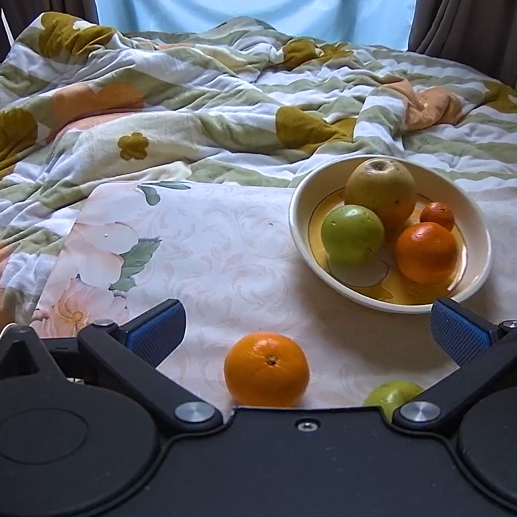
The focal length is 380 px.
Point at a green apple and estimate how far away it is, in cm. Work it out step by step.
Position in the image: (351, 230)
Edges: (321, 234), (384, 234)
Apparent span = 384 − 321 = 63 px
True span ≈ 5.1 cm
Depth = focal length × true span ÷ apparent span = 380 × 5.1 ÷ 63 = 30.8 cm
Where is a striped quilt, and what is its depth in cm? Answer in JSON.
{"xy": [83, 106], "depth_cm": 72.8}
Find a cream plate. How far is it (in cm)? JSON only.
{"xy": [328, 179], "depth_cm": 38.3}
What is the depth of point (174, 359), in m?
0.26
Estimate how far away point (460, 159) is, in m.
0.79
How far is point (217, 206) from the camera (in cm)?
37.5
